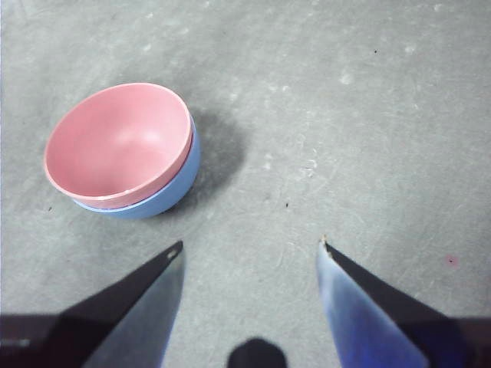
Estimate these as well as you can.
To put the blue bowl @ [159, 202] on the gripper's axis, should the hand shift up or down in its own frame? down
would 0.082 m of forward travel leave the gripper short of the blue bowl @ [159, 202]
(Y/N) Y
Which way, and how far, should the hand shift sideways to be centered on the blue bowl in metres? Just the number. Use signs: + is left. 0.086
